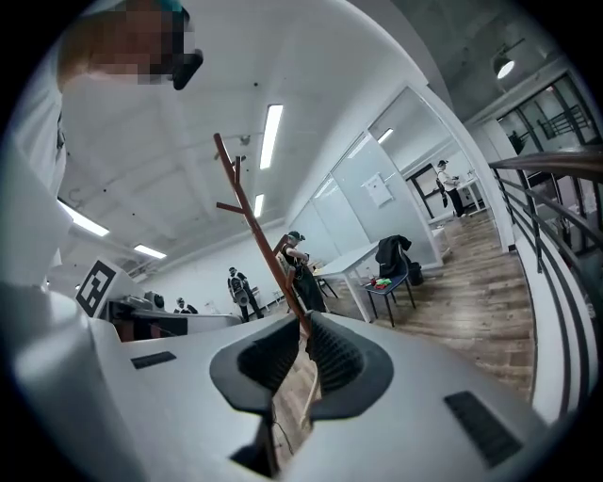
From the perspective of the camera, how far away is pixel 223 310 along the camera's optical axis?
439.0 cm

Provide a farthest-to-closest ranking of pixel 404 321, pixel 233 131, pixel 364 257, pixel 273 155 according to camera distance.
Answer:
pixel 273 155
pixel 233 131
pixel 364 257
pixel 404 321

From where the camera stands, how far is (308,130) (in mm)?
2767

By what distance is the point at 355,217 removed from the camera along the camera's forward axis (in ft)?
9.713

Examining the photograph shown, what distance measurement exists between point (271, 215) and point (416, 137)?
18.878 feet

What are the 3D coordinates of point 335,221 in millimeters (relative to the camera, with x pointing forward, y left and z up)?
(3530, -803, 473)

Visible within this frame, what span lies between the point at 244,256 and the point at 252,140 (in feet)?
12.982

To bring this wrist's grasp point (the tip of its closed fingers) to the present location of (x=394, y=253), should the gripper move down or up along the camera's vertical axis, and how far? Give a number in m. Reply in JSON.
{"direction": "down", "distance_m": 0.096}

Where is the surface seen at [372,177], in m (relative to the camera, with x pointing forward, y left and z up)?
(2.282, -1.221, 1.124)

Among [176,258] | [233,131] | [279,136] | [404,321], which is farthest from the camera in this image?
[176,258]

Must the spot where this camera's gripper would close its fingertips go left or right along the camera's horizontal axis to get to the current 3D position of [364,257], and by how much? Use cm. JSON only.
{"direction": "right", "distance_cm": 82.2}

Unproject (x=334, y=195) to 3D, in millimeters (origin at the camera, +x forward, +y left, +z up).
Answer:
(3245, -707, 1066)

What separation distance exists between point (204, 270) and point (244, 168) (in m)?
3.814

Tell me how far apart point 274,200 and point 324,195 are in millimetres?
2655

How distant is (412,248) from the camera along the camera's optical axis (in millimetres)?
2112

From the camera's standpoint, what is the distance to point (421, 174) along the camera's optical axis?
156.24 inches

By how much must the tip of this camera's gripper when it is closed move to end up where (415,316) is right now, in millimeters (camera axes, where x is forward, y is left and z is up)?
(1127, -1250, -797)

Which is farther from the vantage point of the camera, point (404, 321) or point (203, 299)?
point (203, 299)

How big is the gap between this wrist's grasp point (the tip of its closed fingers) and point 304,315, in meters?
0.390

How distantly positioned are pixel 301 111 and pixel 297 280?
313.3 centimetres

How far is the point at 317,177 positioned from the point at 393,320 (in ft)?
11.132

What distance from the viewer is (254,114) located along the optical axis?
84.79 inches

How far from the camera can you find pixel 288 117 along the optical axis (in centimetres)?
232.0

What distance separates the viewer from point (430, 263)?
1.897 metres

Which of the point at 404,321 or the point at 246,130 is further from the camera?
the point at 246,130

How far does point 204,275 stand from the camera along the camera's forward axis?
4523 millimetres

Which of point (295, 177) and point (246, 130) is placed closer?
point (246, 130)
